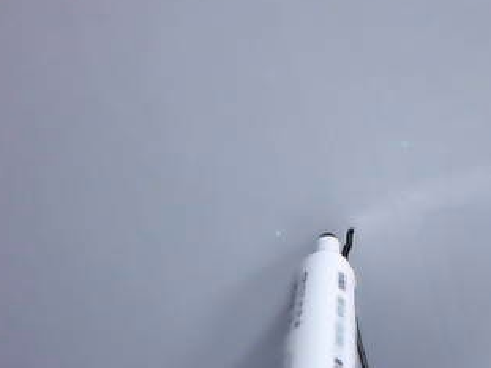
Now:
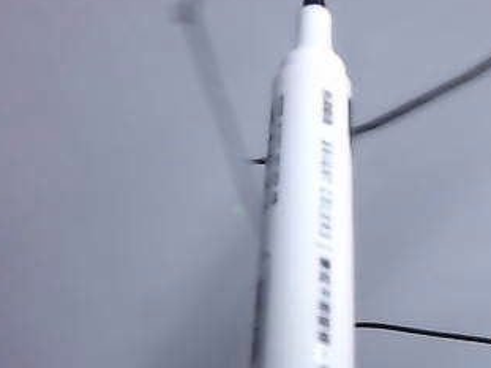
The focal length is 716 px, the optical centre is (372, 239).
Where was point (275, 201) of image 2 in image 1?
moved
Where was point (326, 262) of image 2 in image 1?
moved
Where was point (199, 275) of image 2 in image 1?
out of view
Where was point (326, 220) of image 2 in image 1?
moved
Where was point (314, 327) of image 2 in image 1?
moved
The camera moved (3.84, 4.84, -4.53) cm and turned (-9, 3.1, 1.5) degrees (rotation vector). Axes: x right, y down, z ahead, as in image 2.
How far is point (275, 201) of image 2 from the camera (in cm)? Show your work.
Match in image 1: it moved, so can't triangulate
Depth ≈ 11.7 cm
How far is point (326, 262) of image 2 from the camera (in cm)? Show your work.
Match in image 1: it moved, so can't triangulate
Depth ≈ 11.0 cm
